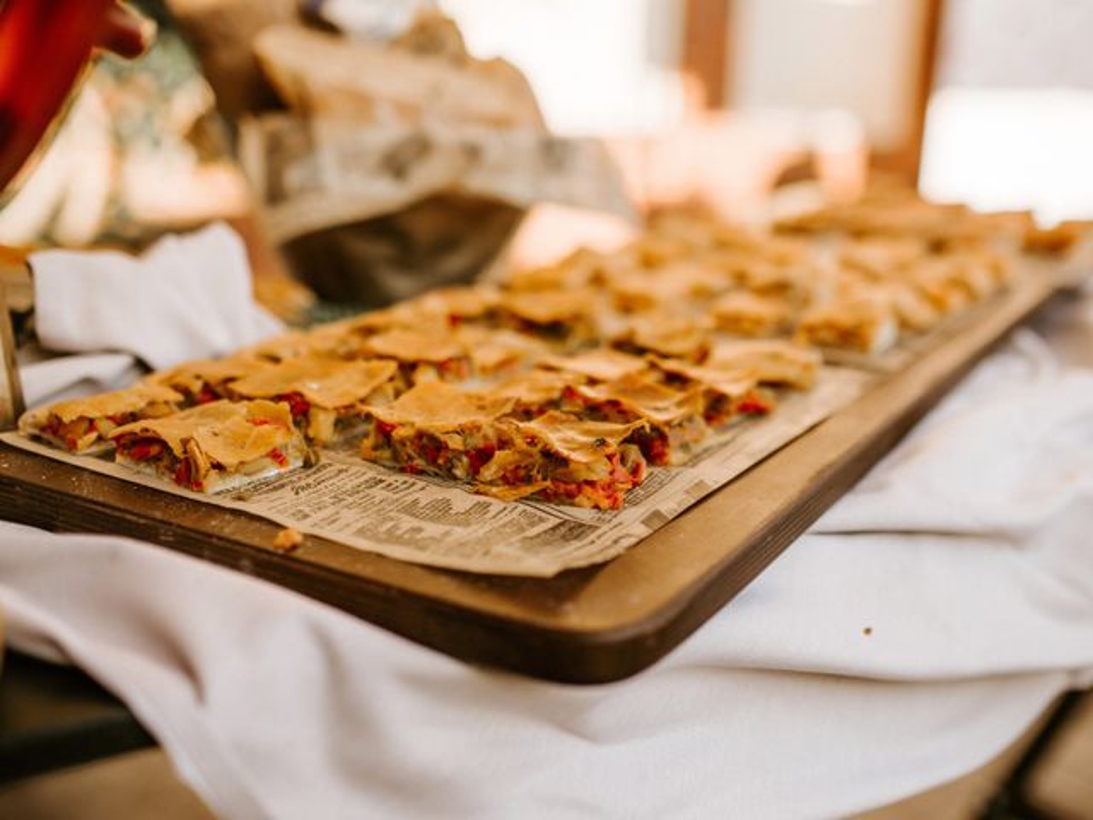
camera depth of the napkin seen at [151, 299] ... 72.7 cm.
